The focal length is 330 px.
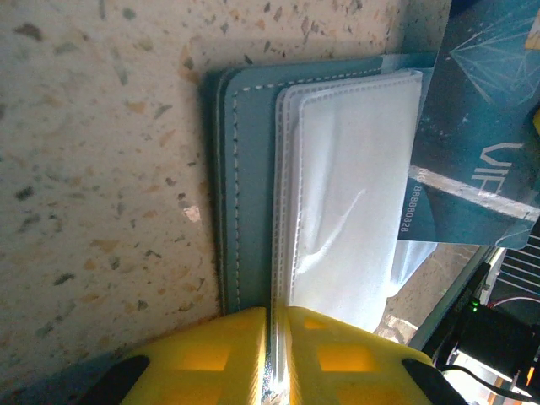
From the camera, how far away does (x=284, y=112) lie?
6.6 cm

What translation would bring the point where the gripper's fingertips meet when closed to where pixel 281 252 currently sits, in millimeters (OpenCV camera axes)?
(2, -22, -13)

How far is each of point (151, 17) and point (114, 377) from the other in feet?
0.20

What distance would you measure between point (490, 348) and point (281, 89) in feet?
1.31

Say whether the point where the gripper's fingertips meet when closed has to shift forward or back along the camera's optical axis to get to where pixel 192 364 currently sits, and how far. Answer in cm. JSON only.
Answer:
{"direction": "back", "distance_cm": 2.7}

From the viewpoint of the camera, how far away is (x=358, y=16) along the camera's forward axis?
0.286ft

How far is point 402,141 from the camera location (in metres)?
0.10

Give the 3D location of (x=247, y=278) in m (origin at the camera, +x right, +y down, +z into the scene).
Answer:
(-0.005, 0.019, 0.081)

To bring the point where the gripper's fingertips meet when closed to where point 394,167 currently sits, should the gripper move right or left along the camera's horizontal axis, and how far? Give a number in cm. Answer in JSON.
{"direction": "right", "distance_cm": 3.8}

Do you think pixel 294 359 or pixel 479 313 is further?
pixel 479 313

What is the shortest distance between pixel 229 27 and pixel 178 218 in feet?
0.12

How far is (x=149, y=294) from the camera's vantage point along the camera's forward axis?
0.220 feet

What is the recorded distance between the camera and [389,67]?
96 millimetres

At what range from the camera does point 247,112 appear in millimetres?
63

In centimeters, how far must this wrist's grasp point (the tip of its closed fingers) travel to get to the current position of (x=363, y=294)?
4.0

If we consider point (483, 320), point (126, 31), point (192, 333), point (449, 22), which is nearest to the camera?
point (126, 31)

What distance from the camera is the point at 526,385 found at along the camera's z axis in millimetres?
313

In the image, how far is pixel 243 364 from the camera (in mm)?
60

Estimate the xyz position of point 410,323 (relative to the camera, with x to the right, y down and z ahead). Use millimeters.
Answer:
(105, 91, 244)

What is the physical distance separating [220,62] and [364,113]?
0.127ft

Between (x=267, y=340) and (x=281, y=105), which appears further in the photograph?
(x=267, y=340)

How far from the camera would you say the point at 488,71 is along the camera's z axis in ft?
0.32

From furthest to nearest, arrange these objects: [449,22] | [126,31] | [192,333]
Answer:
[449,22]
[192,333]
[126,31]

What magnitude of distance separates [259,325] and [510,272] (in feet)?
2.35

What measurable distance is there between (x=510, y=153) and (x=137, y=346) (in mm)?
123

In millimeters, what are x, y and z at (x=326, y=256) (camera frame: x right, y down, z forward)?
(16, 15, 92)

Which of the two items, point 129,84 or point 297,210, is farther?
point 297,210
